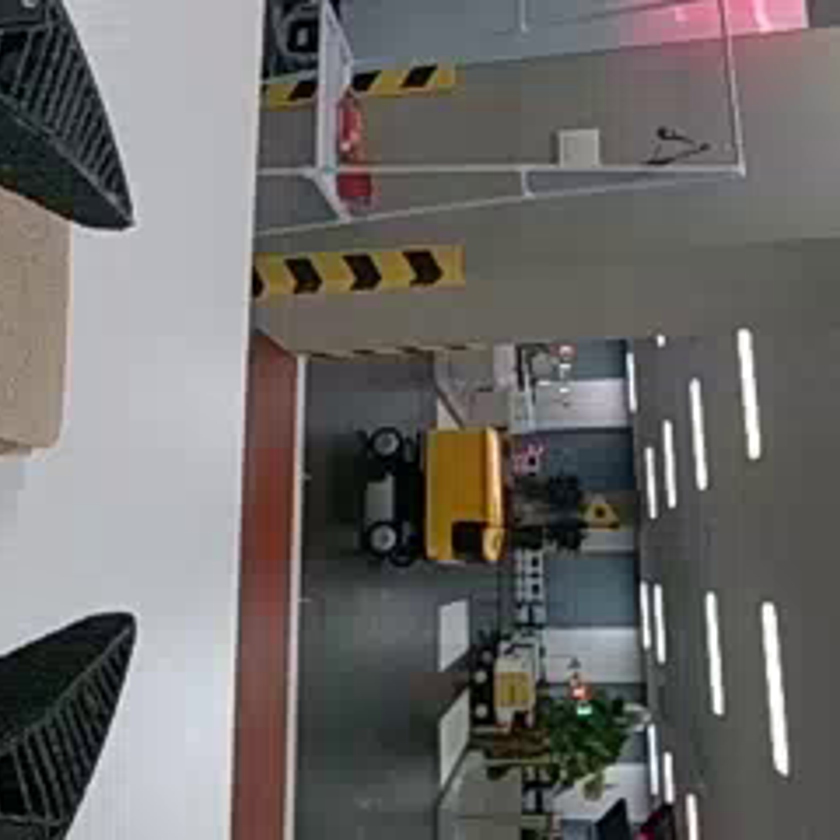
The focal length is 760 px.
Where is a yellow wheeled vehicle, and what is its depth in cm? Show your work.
Location: (435, 477)
Endpoints: (433, 559), (437, 433)
Apparent size = sqrt((437 - 433)^2 + (559 - 433)^2) = 126 px
Real size: about 69.3 cm
Depth = focal length * real size / apparent size = 760 * 69.3 / 126 = 418.0 cm
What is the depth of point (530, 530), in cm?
1238.7
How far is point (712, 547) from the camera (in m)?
8.141
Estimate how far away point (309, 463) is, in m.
3.329
